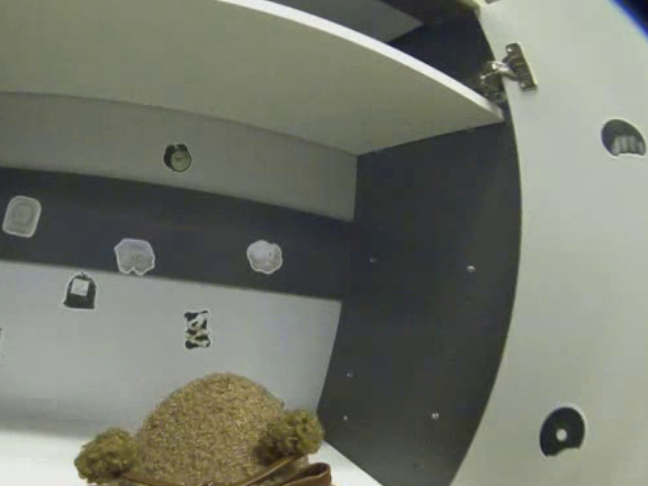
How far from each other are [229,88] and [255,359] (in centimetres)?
38.4

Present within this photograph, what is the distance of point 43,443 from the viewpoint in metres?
0.32

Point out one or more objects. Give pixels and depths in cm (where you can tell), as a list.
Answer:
- shoe cabinet [199,54]: 36.0 cm
- brown fuzzy slipper [219,474]

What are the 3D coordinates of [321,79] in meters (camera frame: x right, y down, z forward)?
(0.015, -0.186, 0.406)

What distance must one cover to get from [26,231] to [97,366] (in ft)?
0.68

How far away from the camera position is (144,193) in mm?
456

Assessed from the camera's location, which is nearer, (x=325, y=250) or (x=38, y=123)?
(x=38, y=123)

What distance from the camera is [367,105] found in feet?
1.50

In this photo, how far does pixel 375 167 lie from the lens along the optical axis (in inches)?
23.32

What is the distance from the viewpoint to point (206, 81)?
42.0 centimetres

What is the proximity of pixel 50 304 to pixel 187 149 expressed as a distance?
0.27 m

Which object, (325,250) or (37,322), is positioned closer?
(37,322)

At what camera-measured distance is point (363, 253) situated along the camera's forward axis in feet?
1.94

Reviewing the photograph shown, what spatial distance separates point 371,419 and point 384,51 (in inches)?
17.93

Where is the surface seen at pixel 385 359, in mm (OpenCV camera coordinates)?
(86, 156, 512)

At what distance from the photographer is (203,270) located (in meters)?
0.50

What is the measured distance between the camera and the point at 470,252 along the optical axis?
1.446 ft
